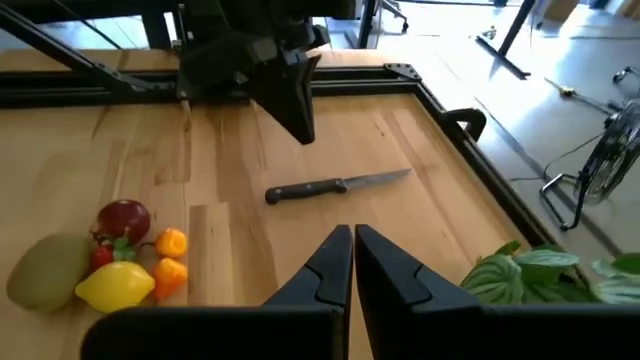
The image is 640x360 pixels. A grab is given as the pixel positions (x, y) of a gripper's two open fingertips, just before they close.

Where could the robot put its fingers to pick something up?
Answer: [[303, 181], [312, 202]]

